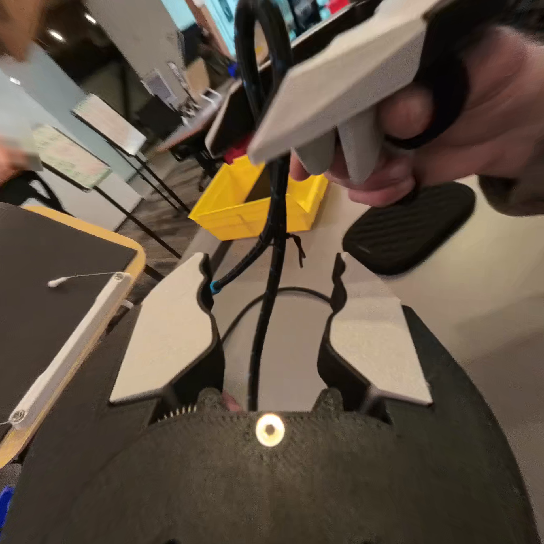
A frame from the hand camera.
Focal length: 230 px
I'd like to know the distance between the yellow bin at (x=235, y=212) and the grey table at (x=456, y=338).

0.405 meters

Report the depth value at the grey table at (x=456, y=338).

0.248 meters

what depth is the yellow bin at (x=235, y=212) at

0.471 meters

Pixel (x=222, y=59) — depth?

2.655 meters

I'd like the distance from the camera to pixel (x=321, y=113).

0.071 meters

